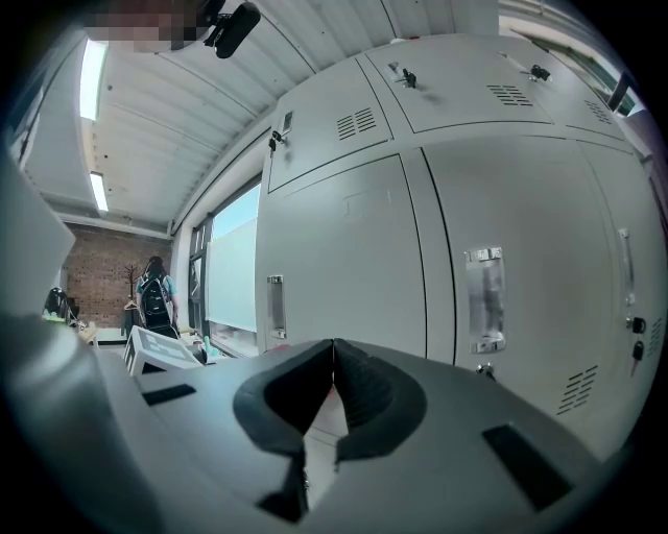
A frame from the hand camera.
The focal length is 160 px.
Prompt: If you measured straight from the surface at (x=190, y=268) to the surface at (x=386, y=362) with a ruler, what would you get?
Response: 12.9 feet

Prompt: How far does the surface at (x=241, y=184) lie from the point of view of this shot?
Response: 5.7 feet

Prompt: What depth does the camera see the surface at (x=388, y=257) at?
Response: 0.6 feet

